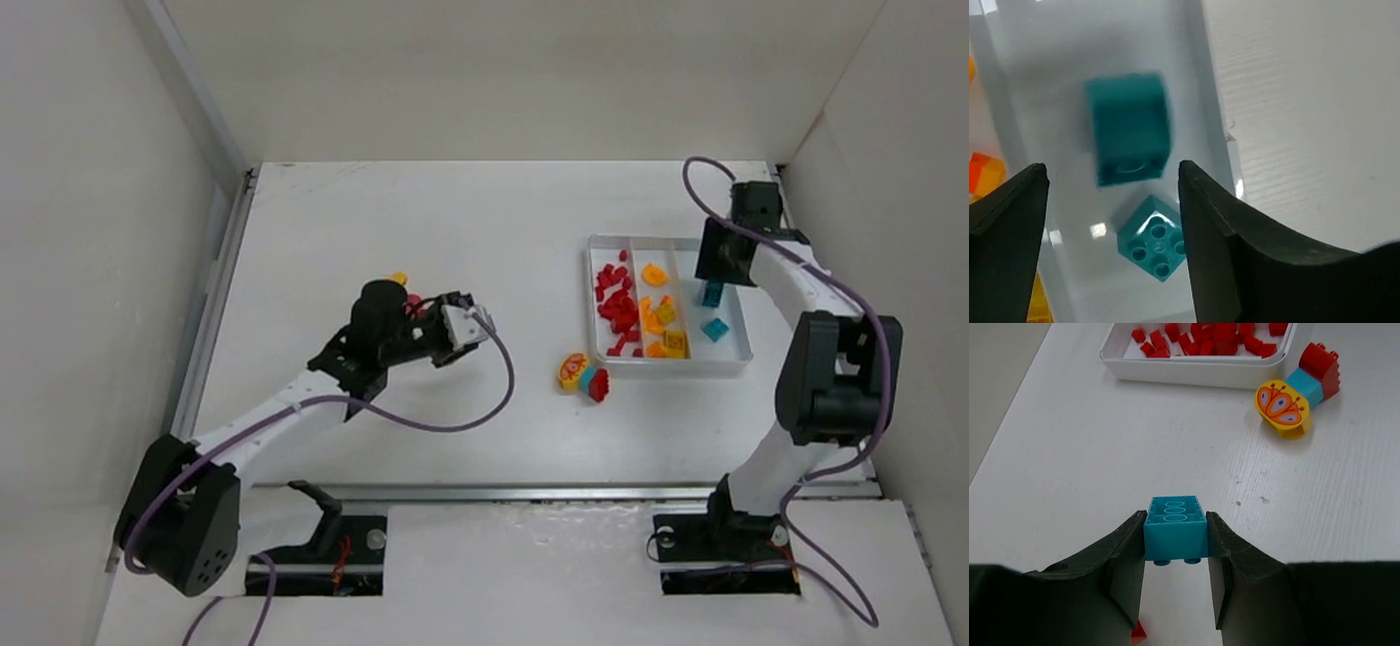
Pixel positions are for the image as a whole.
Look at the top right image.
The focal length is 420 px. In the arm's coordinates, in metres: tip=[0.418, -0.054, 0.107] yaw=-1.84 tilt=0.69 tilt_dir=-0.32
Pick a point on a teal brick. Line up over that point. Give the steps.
Teal brick: pixel (1127, 126)
Spot straight below the gripper: (1112, 141)
Offset right in the image: about 0.006 m
Offset up in the image: about 0.007 m
Image right, in the arm's axes = (cos(yaw), sin(yaw)) = (cos(-1.84), sin(-1.84)) = (-0.266, -0.964)
Image up, in the arm's axes = (-sin(yaw), cos(yaw)) = (0.964, -0.266)
Move = offset right * image right + offset up * image up = 0.006 * (-0.266, -0.964) + 0.007 * (0.964, -0.266) = (0.005, -0.008) m
New position = tip + move = (0.418, -0.054) + (0.005, -0.008) = (0.423, -0.062) m
Length of the move = sqrt(0.005^2 + (-0.008)^2) = 0.009 m
Lined up to begin with (within 0.02 m)? 0.009 < 0.02, so yes
